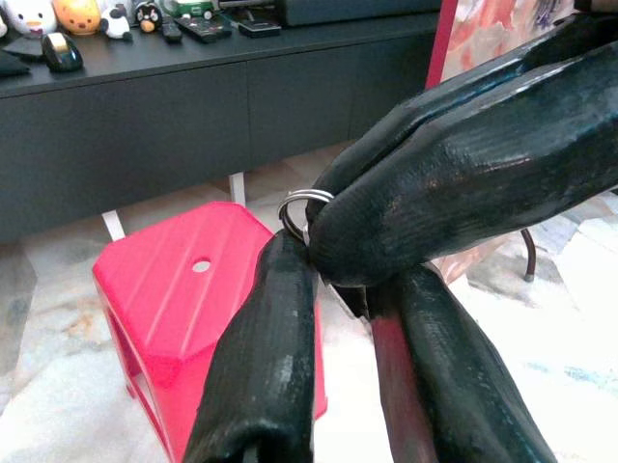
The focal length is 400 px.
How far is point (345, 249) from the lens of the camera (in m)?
0.073

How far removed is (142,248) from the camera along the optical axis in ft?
2.059

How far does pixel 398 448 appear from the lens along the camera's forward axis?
0.068 meters

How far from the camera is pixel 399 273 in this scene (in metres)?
0.074

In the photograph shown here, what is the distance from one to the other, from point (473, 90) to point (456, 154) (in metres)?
0.019

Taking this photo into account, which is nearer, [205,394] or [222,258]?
[205,394]

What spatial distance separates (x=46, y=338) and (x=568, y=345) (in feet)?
4.397

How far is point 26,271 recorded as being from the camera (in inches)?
44.29

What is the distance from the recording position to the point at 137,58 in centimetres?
90.3

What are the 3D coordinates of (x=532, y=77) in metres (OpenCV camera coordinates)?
(0.037, -0.026, 0.066)

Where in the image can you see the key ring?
(300, 205)

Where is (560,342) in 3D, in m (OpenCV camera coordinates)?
(0.661, 0.303, 1.038)

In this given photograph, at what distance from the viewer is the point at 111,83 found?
847mm

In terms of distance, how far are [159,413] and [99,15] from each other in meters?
0.978

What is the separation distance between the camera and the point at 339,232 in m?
0.074

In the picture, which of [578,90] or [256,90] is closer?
[578,90]

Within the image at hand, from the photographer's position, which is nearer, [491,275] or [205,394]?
[205,394]

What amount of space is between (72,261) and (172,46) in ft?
2.253
